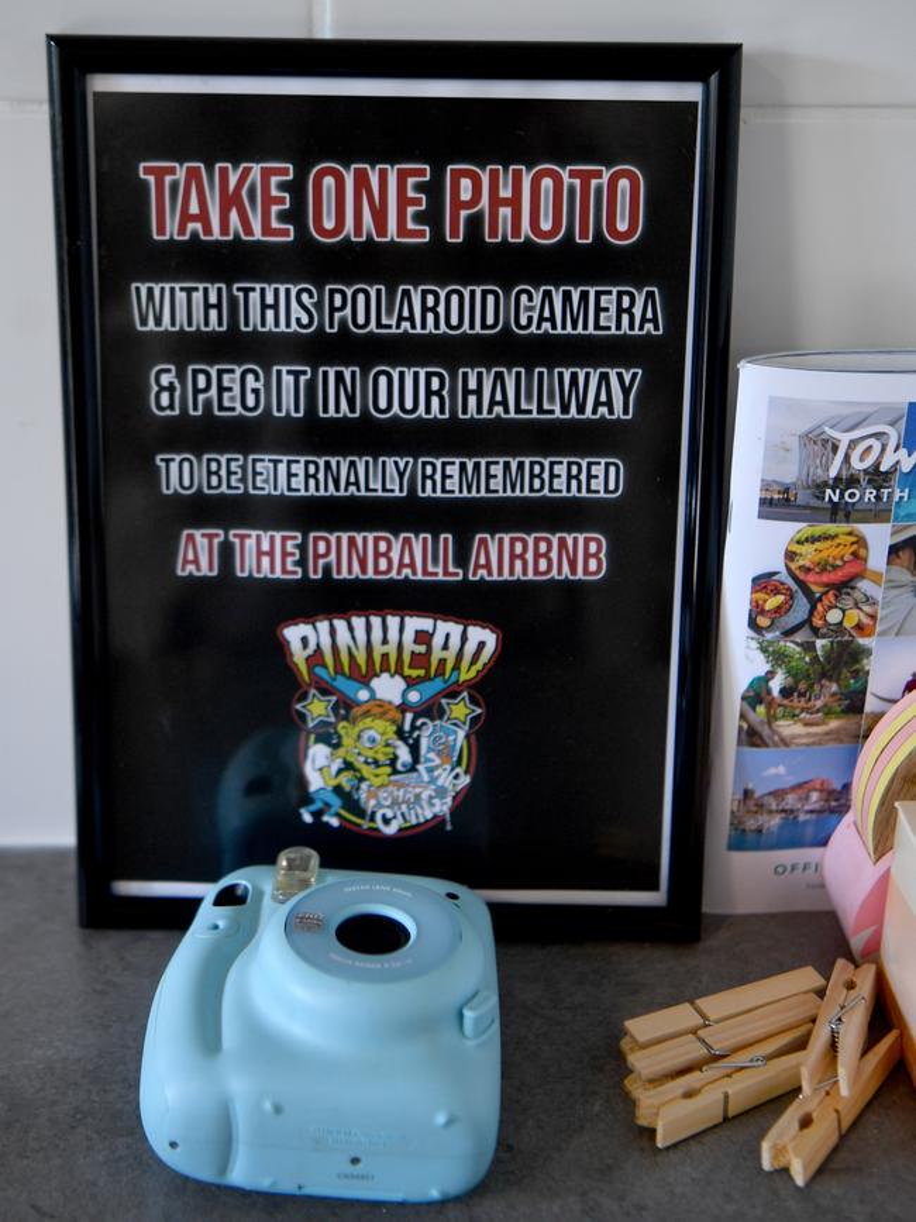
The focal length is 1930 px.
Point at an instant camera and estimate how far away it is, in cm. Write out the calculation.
Location: (329, 1036)
Opposite edges: (143, 1062), (498, 1014)
Apparent size = √((498 − 143)² + (1062 − 1014)²) = 358 px
True size ≈ 10.7 cm
Depth = focal length × true size / apparent size = 1930 × 10.7 / 358 = 57.7 cm
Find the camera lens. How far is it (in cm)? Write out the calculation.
Location: (372, 933)
Opposite edges: (334, 930), (409, 936)
Apparent size = √((409 − 334)² + (936 − 930)²) = 75 px
True size ≈ 2.4 cm
Depth = focal length × true size / apparent size = 1930 × 2.4 / 75 = 61.8 cm
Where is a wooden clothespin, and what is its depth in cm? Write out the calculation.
Location: (719, 1038)
Opposite edges: (630, 1067), (819, 1002)
Apparent size = √((819 − 630)² + (1067 − 1002)²) = 200 px
True size ≈ 6.4 cm
Depth = focal length × true size / apparent size = 1930 × 6.4 / 200 = 61.8 cm
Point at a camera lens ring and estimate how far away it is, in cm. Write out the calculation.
Location: (372, 899)
Opposite edges: (283, 926), (461, 929)
Apparent size = √((461 − 283)² + (929 − 926)²) = 178 px
True size ≈ 5.6 cm
Depth = focal length × true size / apparent size = 1930 × 5.6 / 178 = 60.7 cm
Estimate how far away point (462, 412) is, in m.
0.65
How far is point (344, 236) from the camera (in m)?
0.64
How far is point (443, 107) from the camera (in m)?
0.63
